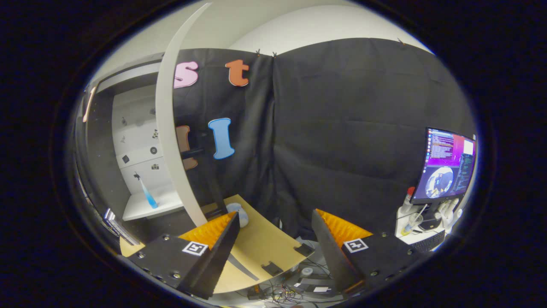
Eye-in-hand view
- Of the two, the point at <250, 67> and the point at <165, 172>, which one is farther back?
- The point at <165, 172>
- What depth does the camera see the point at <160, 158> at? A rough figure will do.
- ~53 cm
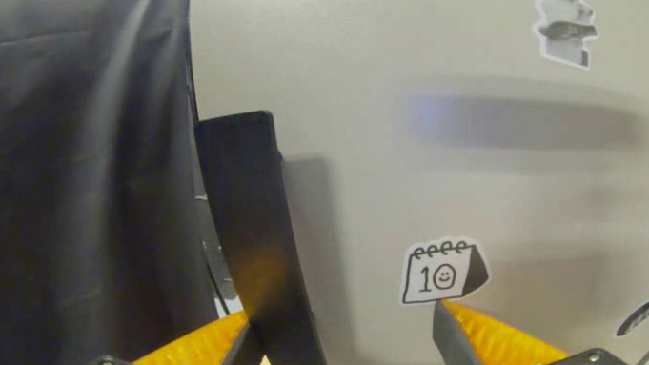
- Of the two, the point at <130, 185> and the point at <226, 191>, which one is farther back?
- The point at <130, 185>
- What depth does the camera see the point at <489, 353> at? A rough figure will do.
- ~9 cm
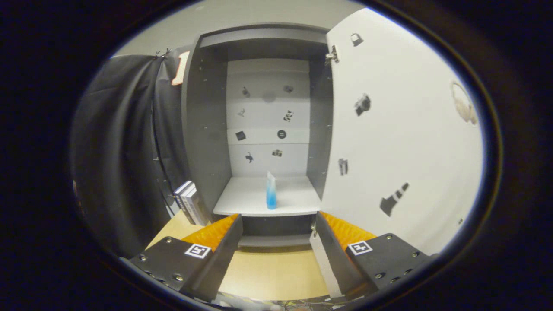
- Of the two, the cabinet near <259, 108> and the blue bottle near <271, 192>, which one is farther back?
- The cabinet
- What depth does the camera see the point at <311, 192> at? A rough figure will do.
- ~49 cm
